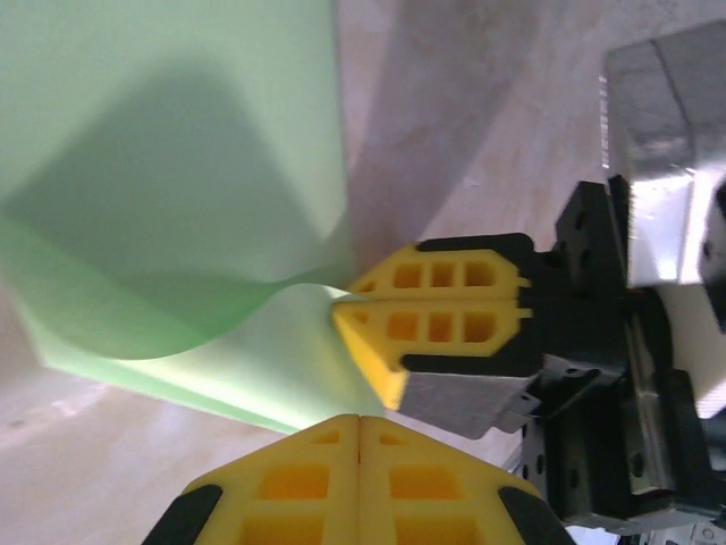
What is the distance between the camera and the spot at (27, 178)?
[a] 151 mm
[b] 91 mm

b

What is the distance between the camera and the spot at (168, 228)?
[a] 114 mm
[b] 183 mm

a

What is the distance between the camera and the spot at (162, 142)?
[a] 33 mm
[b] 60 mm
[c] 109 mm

c

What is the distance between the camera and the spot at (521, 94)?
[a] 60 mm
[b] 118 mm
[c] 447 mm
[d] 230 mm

d

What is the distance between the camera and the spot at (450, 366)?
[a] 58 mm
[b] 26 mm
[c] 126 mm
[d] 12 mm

c

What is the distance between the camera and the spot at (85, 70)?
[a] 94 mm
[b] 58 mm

a

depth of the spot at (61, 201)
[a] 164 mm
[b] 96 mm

b

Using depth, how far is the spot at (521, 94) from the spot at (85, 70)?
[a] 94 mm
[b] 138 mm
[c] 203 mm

c

